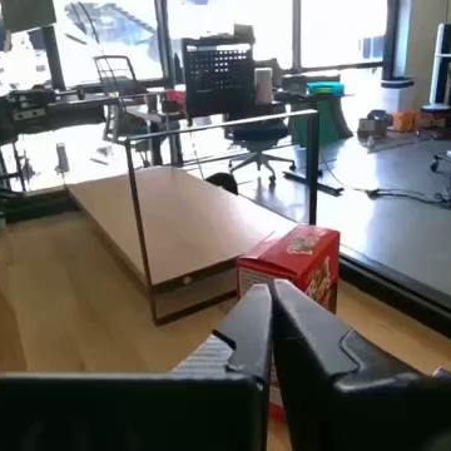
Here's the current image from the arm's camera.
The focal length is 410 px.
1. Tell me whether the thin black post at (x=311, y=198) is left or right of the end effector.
right
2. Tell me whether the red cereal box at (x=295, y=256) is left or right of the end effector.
right
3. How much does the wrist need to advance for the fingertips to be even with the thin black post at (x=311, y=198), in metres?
0.345
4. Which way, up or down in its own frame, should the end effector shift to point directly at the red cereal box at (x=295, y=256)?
down
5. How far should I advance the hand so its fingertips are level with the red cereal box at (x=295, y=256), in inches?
5.3
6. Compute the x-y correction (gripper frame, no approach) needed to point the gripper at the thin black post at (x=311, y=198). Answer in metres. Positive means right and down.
[0.075, 0.077]
